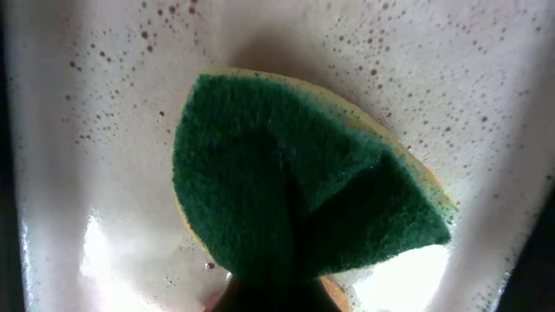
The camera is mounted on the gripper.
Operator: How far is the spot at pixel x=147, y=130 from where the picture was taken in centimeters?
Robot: 9.0 cm
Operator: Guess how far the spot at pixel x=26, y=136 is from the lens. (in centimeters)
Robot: 9.0 cm
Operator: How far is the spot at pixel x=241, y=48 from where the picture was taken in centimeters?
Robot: 8.2 cm
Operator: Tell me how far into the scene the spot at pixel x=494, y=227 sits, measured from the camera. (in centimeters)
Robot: 10.0 cm
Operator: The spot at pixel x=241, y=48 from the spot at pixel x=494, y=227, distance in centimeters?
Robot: 10.7 cm
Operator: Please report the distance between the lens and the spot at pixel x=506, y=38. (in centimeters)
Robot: 8.2 cm
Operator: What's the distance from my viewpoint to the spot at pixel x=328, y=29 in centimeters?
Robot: 8.1 cm
